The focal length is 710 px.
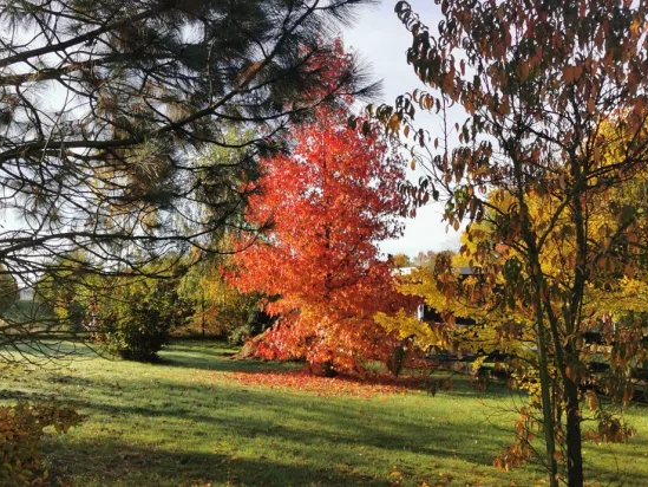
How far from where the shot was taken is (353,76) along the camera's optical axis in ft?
17.3

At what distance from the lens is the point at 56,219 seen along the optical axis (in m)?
5.10

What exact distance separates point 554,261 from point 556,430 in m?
0.97

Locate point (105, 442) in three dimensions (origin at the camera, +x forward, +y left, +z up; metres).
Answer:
(7.30, 2.31, -2.11)

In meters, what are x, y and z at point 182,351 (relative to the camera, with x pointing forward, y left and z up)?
(22.11, 4.48, -3.42)

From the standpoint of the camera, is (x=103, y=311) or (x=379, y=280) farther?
(x=379, y=280)

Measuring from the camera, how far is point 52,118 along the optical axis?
4807 mm

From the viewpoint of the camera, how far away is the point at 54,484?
17.4 ft

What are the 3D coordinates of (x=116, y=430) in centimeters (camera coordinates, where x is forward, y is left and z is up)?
(801, 240, -217)

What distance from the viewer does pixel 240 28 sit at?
15.4 ft

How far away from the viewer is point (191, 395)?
1149 cm

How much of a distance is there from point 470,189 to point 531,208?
173 cm

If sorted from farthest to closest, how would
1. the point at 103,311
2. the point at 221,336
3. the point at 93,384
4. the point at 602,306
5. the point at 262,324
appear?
the point at 221,336 > the point at 262,324 > the point at 93,384 > the point at 103,311 > the point at 602,306

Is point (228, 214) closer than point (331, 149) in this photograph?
Yes

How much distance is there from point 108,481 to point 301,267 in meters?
9.21

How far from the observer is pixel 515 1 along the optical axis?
3586 mm

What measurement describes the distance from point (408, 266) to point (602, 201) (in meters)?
10.4

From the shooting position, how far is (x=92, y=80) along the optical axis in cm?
474

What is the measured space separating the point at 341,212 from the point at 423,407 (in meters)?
4.59

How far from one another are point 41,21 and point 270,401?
8.00m

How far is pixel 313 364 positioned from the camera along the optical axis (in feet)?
54.0

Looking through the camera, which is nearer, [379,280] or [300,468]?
[300,468]

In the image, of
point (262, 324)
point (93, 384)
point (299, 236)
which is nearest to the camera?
point (93, 384)
